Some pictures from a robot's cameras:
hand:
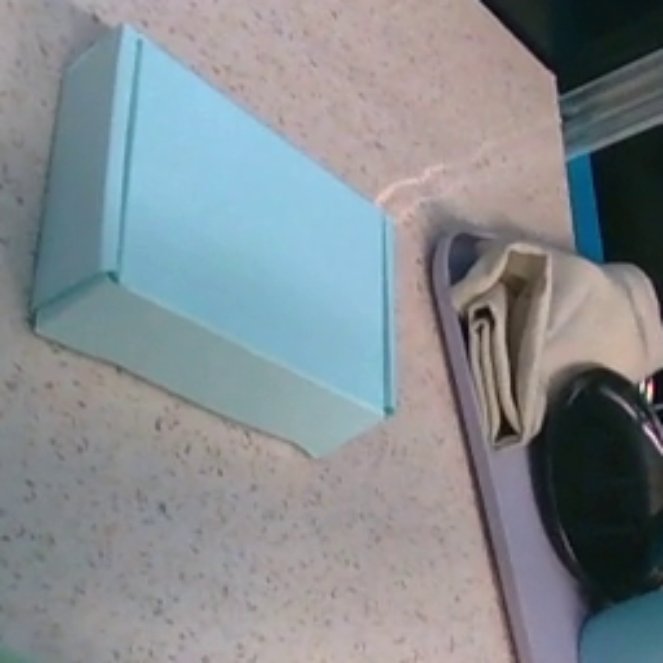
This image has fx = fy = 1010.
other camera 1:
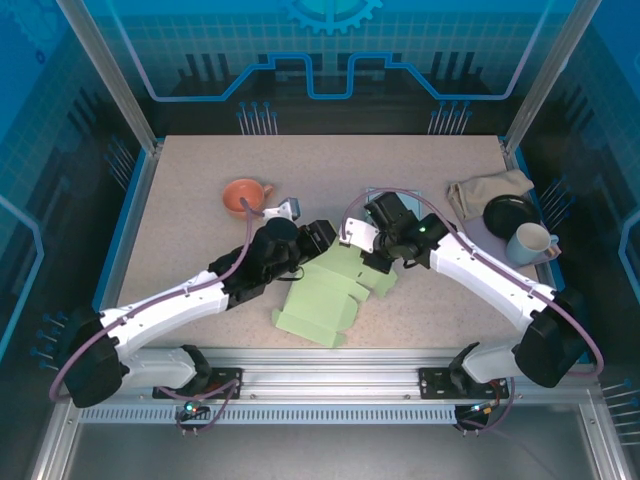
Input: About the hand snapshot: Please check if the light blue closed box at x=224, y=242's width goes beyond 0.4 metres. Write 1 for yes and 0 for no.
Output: 0
